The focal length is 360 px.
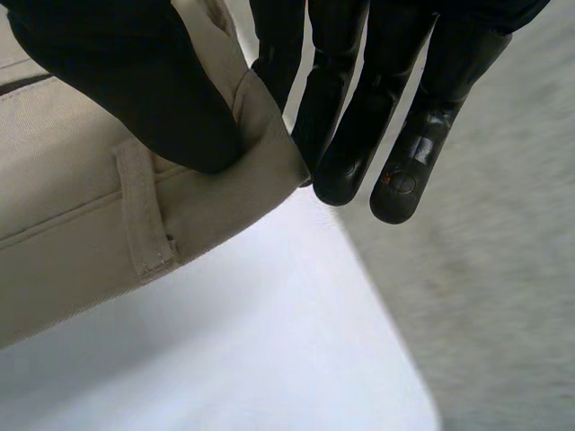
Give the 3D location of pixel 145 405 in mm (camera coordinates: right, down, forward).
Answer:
(-116, 162, 294)

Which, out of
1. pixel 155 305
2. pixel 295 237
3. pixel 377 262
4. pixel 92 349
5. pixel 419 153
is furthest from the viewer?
pixel 377 262

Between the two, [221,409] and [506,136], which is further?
[506,136]

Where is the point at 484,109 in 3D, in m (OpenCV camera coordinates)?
(0.324, -0.168, 0.568)

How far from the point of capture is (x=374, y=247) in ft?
2.30

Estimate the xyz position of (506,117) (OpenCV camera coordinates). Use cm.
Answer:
(35.0, -15.1, 55.4)

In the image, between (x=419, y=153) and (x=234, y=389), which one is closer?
(x=419, y=153)

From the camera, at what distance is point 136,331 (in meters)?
0.32

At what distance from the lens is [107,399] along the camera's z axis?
27.5cm

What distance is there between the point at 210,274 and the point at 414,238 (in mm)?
411

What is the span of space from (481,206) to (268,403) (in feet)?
1.50

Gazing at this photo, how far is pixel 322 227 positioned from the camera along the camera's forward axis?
664mm

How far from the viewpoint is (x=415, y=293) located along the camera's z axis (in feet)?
2.19

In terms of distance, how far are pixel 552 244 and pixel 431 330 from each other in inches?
9.86

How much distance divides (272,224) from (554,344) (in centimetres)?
48.7

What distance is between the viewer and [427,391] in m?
0.68

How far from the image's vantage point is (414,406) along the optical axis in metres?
0.62

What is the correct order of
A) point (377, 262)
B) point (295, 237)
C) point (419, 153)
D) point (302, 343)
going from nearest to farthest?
point (419, 153) < point (302, 343) < point (295, 237) < point (377, 262)

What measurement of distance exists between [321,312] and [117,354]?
12.37 inches

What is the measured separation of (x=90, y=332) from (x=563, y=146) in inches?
25.55

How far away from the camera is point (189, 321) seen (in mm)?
360

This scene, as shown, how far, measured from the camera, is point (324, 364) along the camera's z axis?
0.49 metres

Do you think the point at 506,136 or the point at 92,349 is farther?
the point at 506,136
